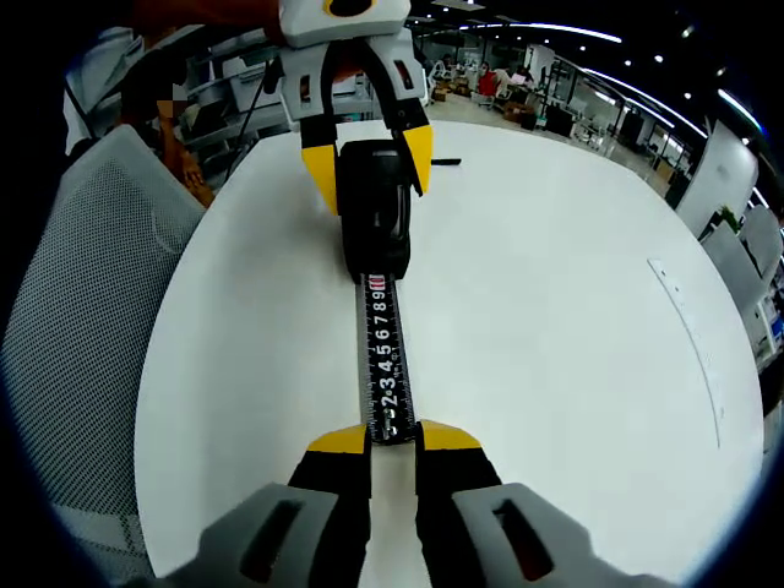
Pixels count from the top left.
For the tape measure seen at 387,403, is its width over 10 millimetres?
yes
